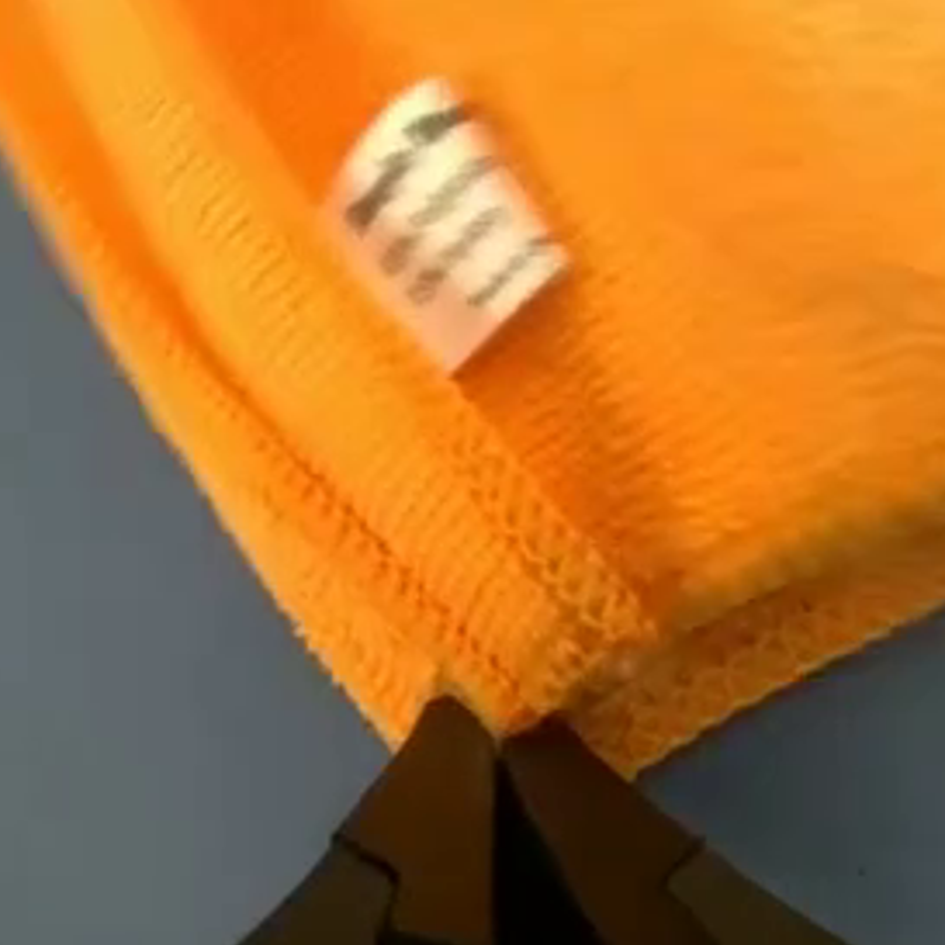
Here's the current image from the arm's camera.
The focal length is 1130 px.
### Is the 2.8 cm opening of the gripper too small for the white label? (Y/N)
N

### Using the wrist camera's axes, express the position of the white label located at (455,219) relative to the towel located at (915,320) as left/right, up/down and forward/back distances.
3.7 cm left; 1.2 cm up; 1.2 cm forward

